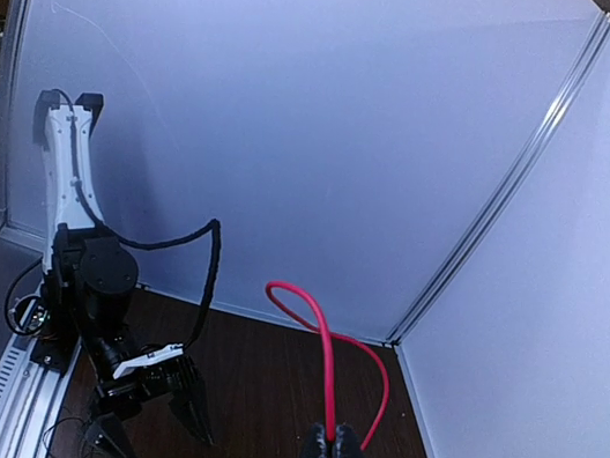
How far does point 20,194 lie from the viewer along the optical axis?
68.3 cm

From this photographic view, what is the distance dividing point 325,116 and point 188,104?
0.784 ft

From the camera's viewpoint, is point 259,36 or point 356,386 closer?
point 259,36

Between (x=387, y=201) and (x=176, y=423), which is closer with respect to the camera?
(x=176, y=423)

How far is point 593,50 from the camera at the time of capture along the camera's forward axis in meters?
0.587

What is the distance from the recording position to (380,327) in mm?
998

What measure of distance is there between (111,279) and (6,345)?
1.352 ft

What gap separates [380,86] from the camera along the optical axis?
644 mm

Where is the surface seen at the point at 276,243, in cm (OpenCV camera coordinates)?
(-5.9, 3.0, 81.3)

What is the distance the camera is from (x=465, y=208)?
80.5cm

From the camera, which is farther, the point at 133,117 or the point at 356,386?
the point at 356,386

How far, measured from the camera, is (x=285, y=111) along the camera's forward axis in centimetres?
65.8

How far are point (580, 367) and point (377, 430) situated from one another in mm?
417

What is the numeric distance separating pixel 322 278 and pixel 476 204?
381 mm

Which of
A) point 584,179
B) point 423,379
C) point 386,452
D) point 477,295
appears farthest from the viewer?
point 423,379

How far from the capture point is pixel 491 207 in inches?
31.15

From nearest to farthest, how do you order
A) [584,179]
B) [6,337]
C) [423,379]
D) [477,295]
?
[6,337], [584,179], [477,295], [423,379]

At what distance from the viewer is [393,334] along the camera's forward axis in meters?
1.002

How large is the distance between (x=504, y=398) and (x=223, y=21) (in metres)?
0.825

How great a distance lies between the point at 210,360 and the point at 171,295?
0.691ft

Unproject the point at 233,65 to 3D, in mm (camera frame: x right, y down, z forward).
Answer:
(-119, -270, 605)

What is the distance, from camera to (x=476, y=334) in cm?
75.1

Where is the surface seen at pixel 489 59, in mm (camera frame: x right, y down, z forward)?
(336, -314, 621)
